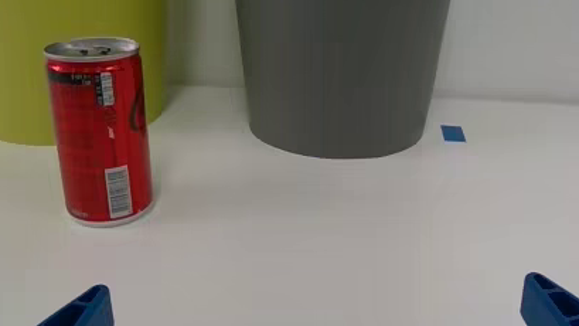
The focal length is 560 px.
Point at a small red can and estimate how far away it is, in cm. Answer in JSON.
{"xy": [96, 99], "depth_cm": 30.1}
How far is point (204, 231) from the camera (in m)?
0.334
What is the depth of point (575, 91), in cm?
58.6
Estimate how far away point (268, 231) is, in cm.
33.7
